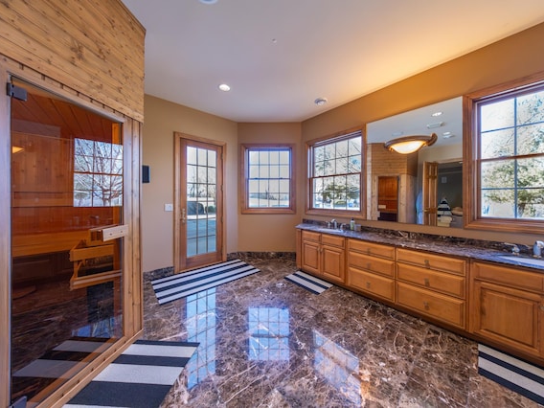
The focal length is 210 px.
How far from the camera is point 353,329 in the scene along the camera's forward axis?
87.2 inches

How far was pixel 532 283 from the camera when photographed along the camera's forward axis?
1623 mm

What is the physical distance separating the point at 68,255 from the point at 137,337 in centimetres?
100

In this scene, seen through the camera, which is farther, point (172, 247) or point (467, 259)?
point (172, 247)

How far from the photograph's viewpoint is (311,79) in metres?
2.97

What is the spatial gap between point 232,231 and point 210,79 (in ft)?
9.40

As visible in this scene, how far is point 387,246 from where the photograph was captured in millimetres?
2628

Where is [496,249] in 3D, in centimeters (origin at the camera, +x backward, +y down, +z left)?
(-212, 48, -239)

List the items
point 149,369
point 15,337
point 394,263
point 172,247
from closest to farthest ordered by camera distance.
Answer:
point 15,337
point 149,369
point 394,263
point 172,247

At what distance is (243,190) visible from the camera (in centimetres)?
479

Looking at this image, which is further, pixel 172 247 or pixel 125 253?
pixel 172 247

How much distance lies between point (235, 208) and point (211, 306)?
2323 mm

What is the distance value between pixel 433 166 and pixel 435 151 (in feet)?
0.59

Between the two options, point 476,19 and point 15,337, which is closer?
point 15,337

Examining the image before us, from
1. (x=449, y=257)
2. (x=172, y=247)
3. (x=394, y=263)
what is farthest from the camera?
(x=172, y=247)

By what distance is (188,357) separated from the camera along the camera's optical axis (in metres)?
1.89

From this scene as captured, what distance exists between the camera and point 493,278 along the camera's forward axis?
1.82m

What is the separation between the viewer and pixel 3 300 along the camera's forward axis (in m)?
1.22

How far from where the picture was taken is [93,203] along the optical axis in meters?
2.08

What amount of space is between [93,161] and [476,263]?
370cm

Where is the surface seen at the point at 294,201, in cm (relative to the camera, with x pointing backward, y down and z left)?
(-470, -5, -53)

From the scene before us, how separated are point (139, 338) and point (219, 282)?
1.47 m

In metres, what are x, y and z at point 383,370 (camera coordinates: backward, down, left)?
(-1.67, 1.33, -0.91)
